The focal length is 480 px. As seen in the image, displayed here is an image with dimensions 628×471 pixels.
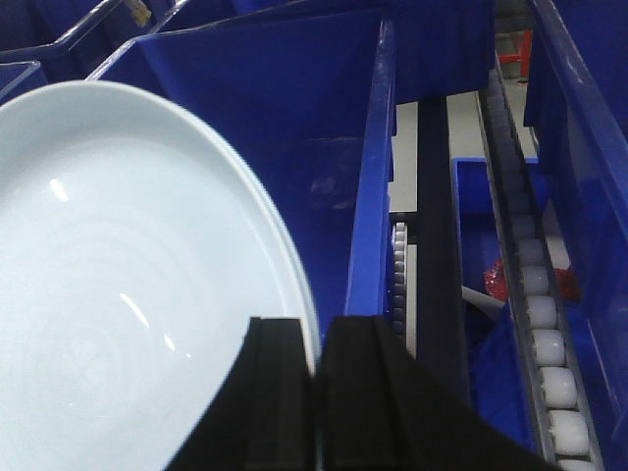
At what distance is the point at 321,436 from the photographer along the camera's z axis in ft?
0.26

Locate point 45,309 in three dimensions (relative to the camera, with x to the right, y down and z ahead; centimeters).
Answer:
(-9.6, 3.2, 17.6)

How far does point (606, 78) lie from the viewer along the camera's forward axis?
57.5cm

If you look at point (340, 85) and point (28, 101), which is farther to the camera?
point (340, 85)

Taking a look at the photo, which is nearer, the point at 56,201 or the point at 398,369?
the point at 398,369

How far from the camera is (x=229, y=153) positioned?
135 mm

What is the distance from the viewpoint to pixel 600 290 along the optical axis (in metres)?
0.36

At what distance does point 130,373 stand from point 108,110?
8.8cm

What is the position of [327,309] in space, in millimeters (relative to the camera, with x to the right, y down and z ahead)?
(14, 87, 473)

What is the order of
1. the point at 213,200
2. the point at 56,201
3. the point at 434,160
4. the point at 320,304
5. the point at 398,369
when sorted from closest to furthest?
the point at 398,369 → the point at 213,200 → the point at 56,201 → the point at 320,304 → the point at 434,160

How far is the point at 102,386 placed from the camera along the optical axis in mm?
165

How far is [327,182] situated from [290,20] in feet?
0.66

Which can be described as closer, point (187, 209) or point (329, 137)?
point (187, 209)

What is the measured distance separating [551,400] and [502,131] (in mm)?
373

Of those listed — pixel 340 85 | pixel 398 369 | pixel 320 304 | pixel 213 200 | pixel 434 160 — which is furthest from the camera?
pixel 340 85

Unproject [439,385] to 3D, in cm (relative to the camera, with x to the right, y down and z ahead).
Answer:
(2.2, 2.9, 8.5)

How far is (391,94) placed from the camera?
0.42 m

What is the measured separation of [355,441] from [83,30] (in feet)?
2.65

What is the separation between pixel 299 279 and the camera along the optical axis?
123 millimetres

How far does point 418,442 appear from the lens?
0.227 feet

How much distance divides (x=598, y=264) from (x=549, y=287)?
101 mm

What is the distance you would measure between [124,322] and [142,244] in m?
0.03

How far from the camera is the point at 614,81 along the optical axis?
57.6cm
